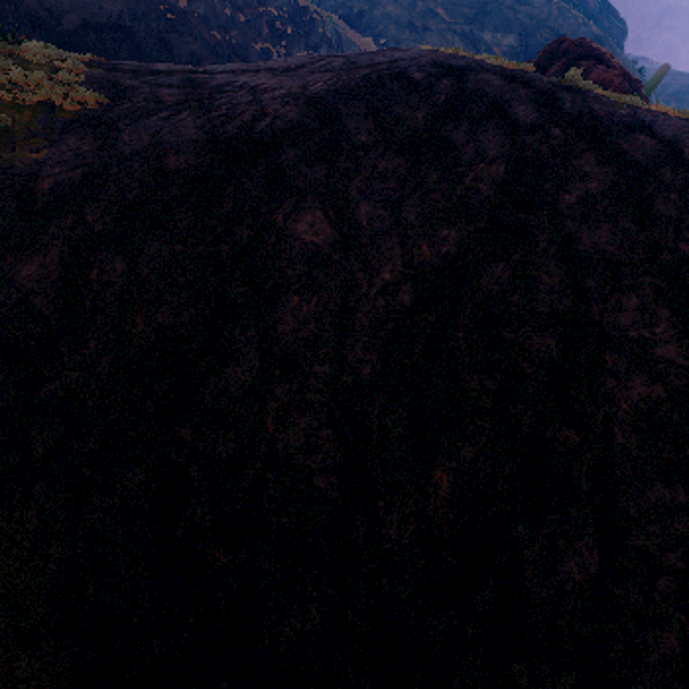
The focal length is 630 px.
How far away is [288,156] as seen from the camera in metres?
10.2

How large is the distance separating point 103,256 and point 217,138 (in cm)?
320

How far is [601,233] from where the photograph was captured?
8.68m

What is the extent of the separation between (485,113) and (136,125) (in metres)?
6.03

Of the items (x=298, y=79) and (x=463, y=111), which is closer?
(x=463, y=111)

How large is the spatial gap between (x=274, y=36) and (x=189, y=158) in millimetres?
25647

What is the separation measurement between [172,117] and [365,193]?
4.13m

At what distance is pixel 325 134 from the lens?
1072 centimetres

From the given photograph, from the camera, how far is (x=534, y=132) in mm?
10315

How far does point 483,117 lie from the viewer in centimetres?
1083

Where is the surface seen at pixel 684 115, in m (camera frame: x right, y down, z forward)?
(5.88, -3.99, 11.08)

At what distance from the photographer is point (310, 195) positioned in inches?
378

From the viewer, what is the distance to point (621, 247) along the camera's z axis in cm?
847

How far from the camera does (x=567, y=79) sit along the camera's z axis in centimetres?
1261

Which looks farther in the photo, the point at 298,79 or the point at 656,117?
the point at 298,79

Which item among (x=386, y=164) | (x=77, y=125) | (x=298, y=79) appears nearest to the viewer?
(x=386, y=164)

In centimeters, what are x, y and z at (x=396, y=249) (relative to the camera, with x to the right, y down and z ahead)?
(73, -136, 889)

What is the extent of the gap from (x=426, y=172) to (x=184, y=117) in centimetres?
454

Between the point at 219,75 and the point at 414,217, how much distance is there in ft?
23.9

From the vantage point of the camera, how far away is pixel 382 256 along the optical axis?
28.8 ft

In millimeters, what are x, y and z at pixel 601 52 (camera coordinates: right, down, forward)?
(6672, -7632, 16581)

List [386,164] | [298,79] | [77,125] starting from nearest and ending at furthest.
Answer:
[386,164], [77,125], [298,79]

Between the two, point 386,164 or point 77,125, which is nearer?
point 386,164
